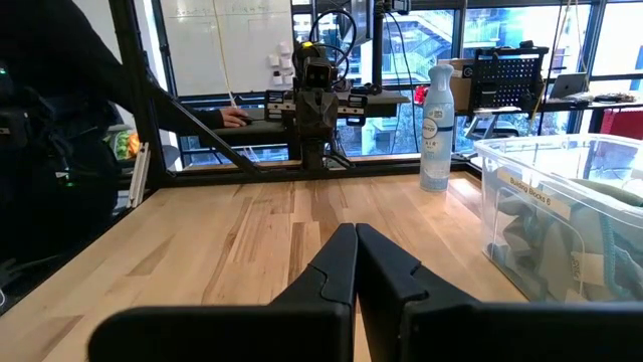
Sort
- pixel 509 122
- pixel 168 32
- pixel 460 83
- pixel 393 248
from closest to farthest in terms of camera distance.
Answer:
1. pixel 393 248
2. pixel 460 83
3. pixel 509 122
4. pixel 168 32

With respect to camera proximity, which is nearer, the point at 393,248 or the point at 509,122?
the point at 393,248

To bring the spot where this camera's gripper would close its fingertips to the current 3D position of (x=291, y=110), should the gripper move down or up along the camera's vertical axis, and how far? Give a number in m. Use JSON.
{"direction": "up", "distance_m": 0.146}

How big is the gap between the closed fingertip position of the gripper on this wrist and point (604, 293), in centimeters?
26.0

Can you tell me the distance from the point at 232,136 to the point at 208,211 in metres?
0.533

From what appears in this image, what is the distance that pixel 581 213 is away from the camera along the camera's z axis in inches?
10.02

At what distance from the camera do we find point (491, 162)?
378 millimetres

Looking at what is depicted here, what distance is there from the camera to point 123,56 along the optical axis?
656 mm

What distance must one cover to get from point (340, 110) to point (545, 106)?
2.379 metres

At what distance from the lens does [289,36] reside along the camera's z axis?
3201mm

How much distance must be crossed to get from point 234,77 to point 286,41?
0.640 m

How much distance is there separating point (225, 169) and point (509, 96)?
6.741 ft

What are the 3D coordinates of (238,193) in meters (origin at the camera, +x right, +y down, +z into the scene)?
(-0.190, 0.025, 0.701)

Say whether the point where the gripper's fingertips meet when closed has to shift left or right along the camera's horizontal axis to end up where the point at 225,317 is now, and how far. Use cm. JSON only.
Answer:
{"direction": "left", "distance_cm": 2.1}

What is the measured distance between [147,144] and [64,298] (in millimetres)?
405

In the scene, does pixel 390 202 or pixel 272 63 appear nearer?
pixel 390 202

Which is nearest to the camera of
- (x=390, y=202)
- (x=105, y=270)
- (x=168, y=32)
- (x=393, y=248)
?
(x=393, y=248)

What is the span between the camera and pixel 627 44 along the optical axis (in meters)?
3.276

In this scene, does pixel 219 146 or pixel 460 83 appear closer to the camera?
pixel 219 146

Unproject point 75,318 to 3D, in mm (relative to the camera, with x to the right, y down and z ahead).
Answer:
(-274, 149, 352)

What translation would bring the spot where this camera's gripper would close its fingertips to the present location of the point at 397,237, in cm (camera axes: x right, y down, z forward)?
(9.5, 6.6, 38.3)

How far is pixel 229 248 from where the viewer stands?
18.99 inches

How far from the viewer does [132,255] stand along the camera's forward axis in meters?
0.470

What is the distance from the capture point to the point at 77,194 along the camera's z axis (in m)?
0.777

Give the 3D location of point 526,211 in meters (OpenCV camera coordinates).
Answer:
(0.205, 0.031, 0.332)

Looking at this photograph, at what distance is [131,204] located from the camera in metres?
0.653

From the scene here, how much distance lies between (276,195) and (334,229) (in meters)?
0.203
